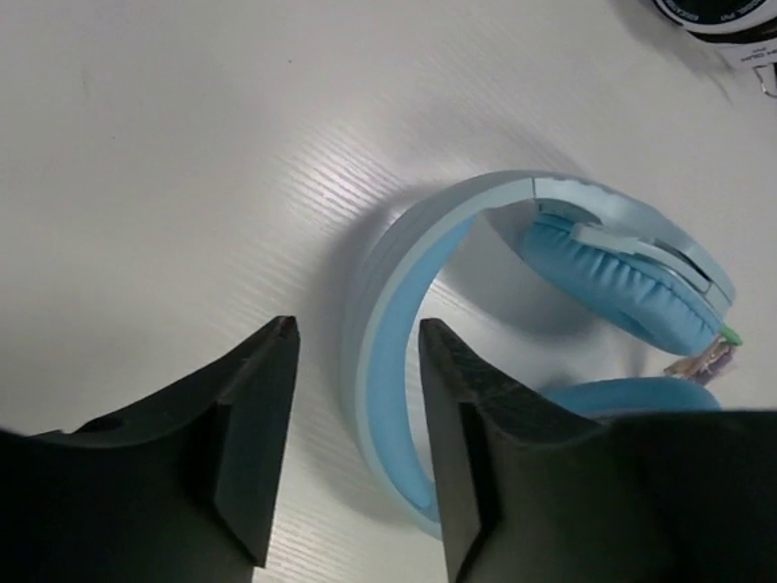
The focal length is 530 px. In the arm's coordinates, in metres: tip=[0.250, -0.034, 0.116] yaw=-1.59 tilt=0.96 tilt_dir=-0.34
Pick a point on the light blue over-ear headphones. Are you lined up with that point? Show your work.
Light blue over-ear headphones: at (599, 242)
Where the gripper would land, going straight down: (269, 303)
Gap right in the image: about 0.126 m
Gap up in the image: about 0.026 m
Image right, in the arm's axes = (cos(yaw), sin(yaw)) = (cos(-1.59), sin(-1.59)) = (-0.019, -1.000)
Image up, in the arm's axes = (-sin(yaw), cos(yaw)) = (1.000, -0.019)
Move = gap right * image right + gap up * image up = 0.126 * (-0.019, -1.000) + 0.026 * (1.000, -0.019) = (0.024, -0.126) m
Target = tip + move = (0.250, -0.034) + (0.024, -0.126) = (0.274, -0.160) m
Length of the move = sqrt(0.024^2 + (-0.126)^2) = 0.128 m
Lined up (within 0.02 m)? 0.128 >= 0.02, so no
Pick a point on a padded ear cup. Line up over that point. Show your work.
Padded ear cup: at (631, 292)
Where the gripper would land, going straight down: (269, 303)
Gap right in the image: about 0.146 m
Gap up in the image: about 0.005 m
Image right, in the arm's axes = (cos(yaw), sin(yaw)) = (cos(-1.59), sin(-1.59)) = (-0.019, -1.000)
Image up, in the arm's axes = (-sin(yaw), cos(yaw)) = (1.000, -0.019)
Move = gap right * image right + gap up * image up = 0.146 * (-0.019, -1.000) + 0.005 * (1.000, -0.019) = (0.002, -0.146) m
Target = tip + move = (0.250, -0.034) + (0.002, -0.146) = (0.252, -0.180) m
Length of the move = sqrt(0.002^2 + (-0.146)^2) = 0.146 m
Lined up already (within 0.02 m)? 0.146 >= 0.02, so no
